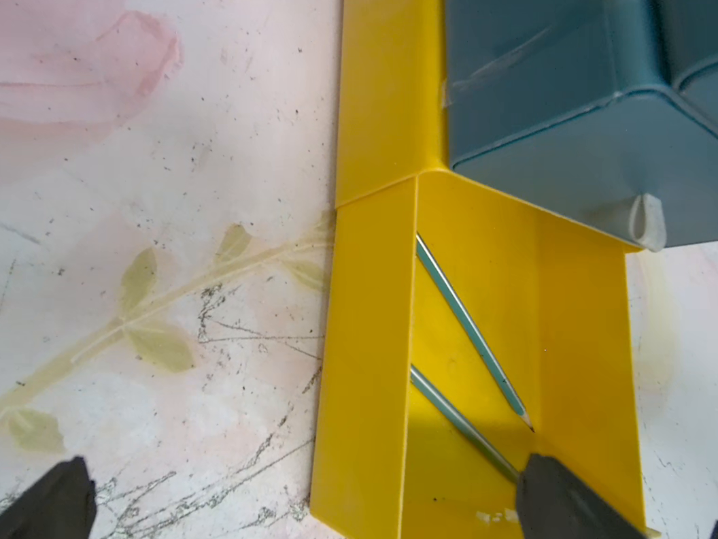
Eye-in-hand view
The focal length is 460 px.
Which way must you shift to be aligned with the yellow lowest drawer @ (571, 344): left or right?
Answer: right
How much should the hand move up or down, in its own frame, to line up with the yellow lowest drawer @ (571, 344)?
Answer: down: 0.113 m
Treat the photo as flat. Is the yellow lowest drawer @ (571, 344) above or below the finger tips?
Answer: above
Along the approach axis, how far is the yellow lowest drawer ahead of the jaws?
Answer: approx. 0.174 m
